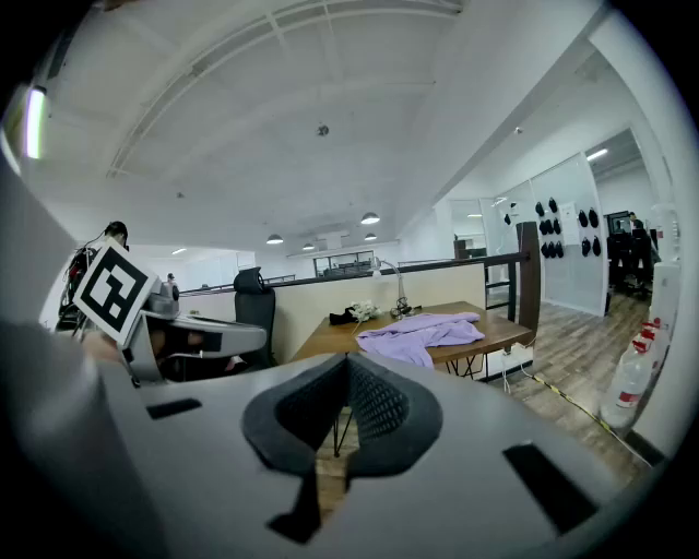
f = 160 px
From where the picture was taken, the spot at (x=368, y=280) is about 111.5 centimetres away.
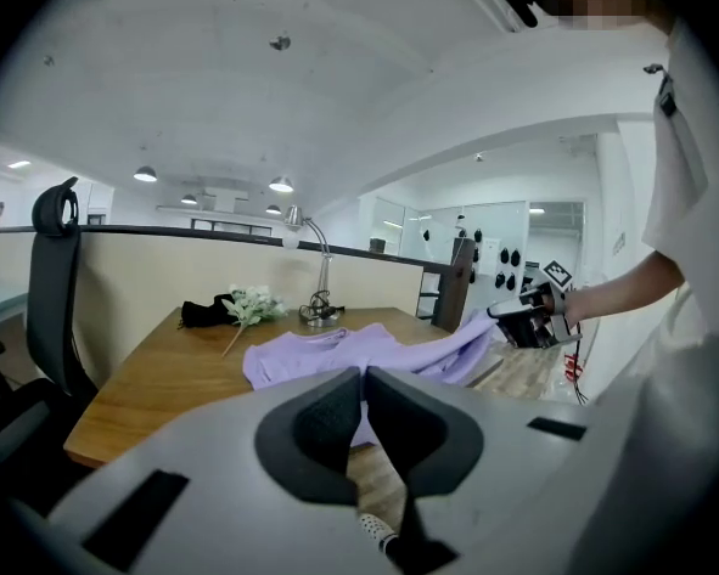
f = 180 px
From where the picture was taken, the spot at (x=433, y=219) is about 391.2 centimetres away.
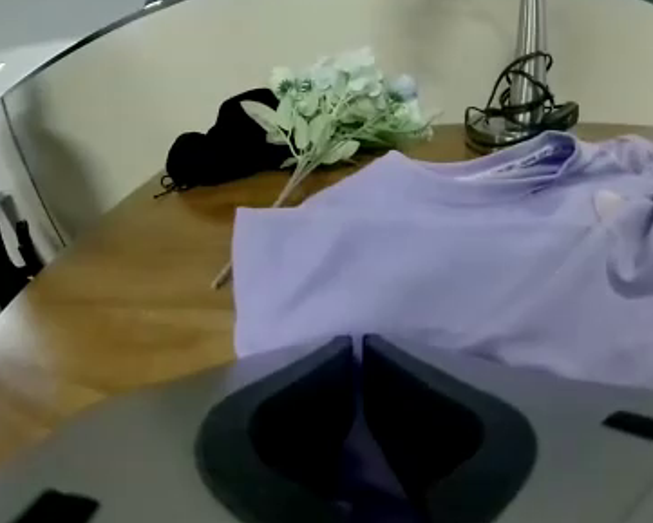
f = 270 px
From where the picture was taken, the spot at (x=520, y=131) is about 23.3 centimetres away.
